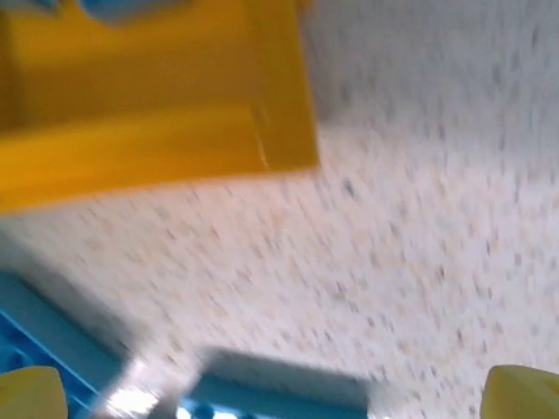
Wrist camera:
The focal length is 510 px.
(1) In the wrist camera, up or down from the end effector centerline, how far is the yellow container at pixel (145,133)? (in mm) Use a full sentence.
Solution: The tool-frame vertical offset from the gripper line to the yellow container at pixel (145,133) comes out to 27 millimetres up.
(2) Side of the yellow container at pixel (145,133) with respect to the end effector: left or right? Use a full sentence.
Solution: To grasp the yellow container at pixel (145,133), the jaws have to slide left.
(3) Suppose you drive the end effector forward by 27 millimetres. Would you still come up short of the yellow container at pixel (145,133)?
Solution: yes
